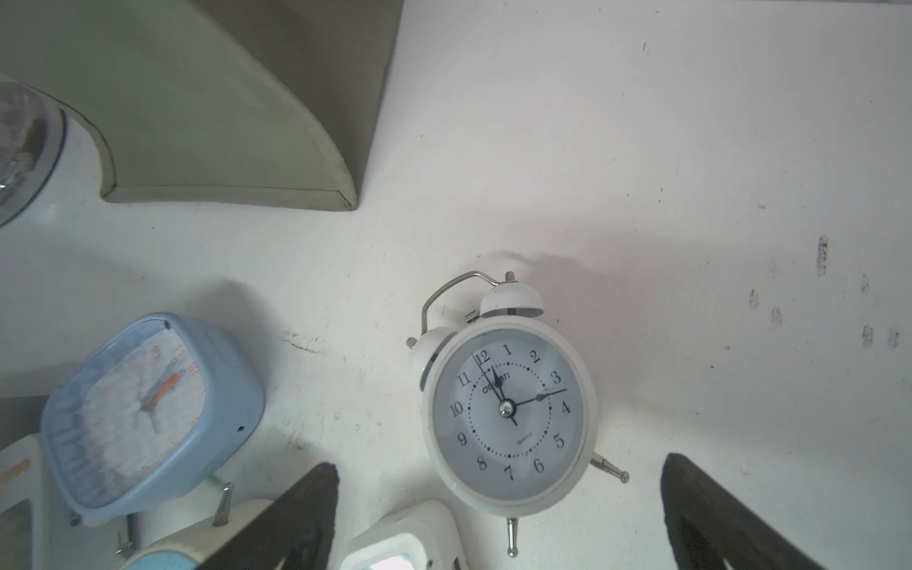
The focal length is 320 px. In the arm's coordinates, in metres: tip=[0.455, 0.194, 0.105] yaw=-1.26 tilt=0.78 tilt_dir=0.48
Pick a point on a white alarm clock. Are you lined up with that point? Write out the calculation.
White alarm clock: pixel (501, 375)
Going straight down, the gripper lands at: (485, 453)
Offset right in the image ≈ 0.008 m
Offset up in the image ≈ 0.030 m
Image right, in the arm's axes = (cos(yaw), sin(yaw)) = (cos(-1.26), sin(-1.26)) = (0.306, -0.952)
Image up, in the arm's axes = (-sin(yaw), cos(yaw)) = (0.952, 0.306)
Move = offset right × image right + offset up × image up = 0.008 × (0.306, -0.952) + 0.030 × (0.952, 0.306) = (0.031, 0.002) m
Target = tip + move = (0.455, 0.194) + (0.031, 0.002) = (0.486, 0.196) m
Length of the move = √(0.031² + 0.002²) = 0.031 m
Lined up (within 0.02 m)? 0.031 ≥ 0.02, so no
